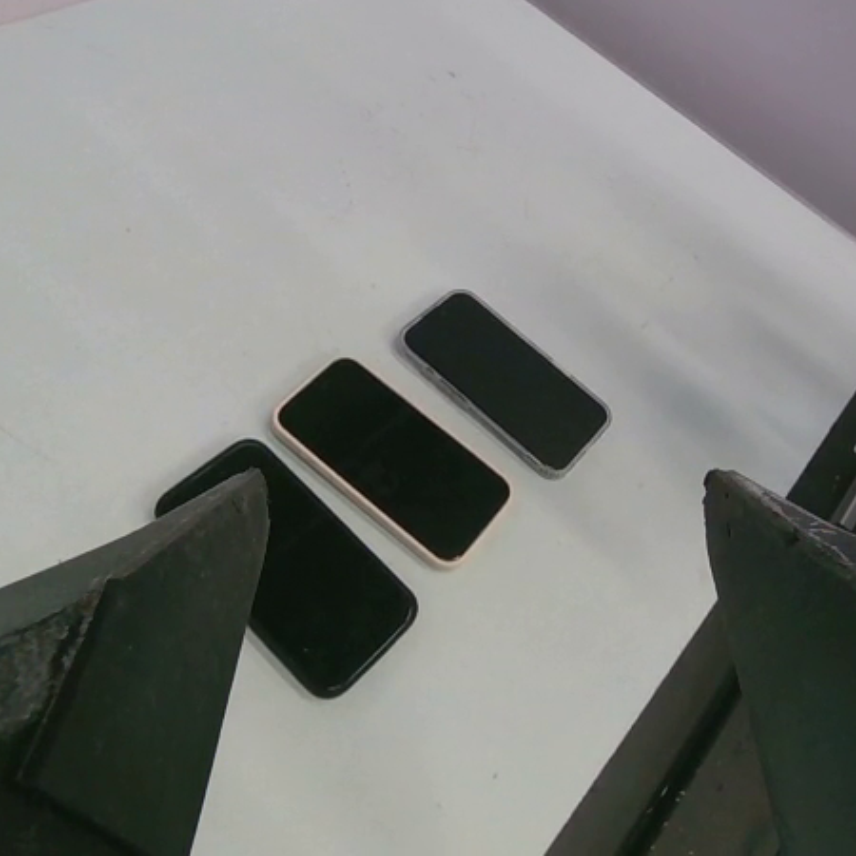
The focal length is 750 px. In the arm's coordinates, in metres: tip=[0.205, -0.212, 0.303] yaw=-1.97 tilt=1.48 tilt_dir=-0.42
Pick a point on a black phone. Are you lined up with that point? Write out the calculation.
Black phone: pixel (459, 343)
Going straight down, the gripper lands at: (360, 746)
Error right in the image ≈ 0.044 m
Error up in the image ≈ 0.265 m
Image right, in the arm's axes = (cos(yaw), sin(yaw)) = (cos(-1.97), sin(-1.97)) = (-0.389, -0.921)
Image up, in the arm's axes = (-sin(yaw), cos(yaw)) = (0.921, -0.389)
Move = error right × image right + error up × image up = 0.044 × (-0.389, -0.921) + 0.265 × (0.921, -0.389) = (0.227, -0.144) m
New position = tip + move = (0.205, -0.212) + (0.227, -0.144) = (0.432, -0.356) m
Distance to move = √(0.227² + (-0.144)²) = 0.269 m
Lined up (within 0.02 m)? 0.269 ≥ 0.02, so no
